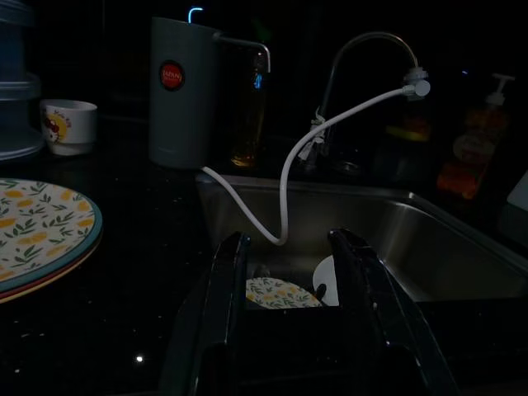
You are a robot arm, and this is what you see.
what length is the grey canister It comes to about 9.1 inches.
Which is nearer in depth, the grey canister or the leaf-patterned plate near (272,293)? The grey canister is nearer.
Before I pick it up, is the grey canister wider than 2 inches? yep
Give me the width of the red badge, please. 1.6 inches wide.
